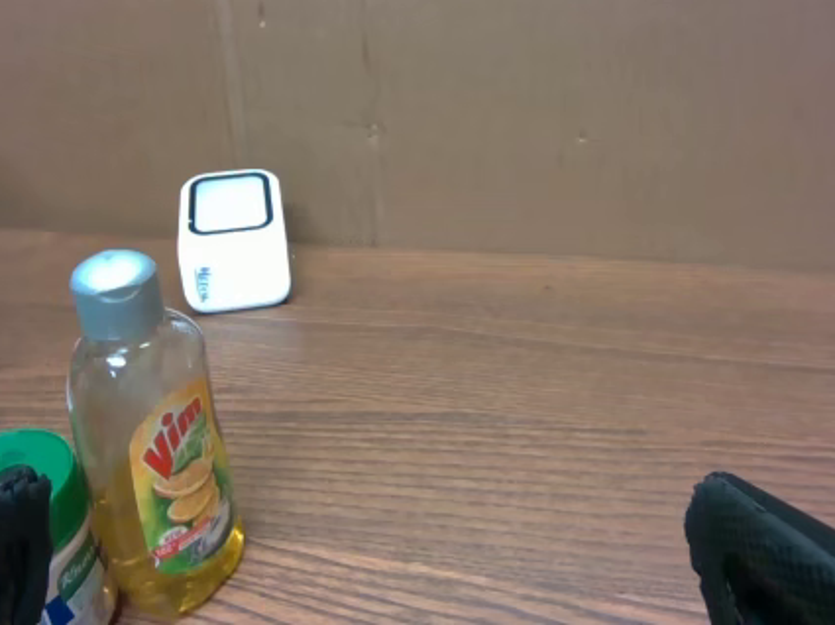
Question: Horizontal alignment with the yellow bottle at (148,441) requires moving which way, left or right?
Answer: Left

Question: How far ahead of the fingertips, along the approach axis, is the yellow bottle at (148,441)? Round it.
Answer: ~5 inches

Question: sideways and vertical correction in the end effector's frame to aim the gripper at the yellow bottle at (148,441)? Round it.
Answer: Left: 4 inches / down: 4 inches

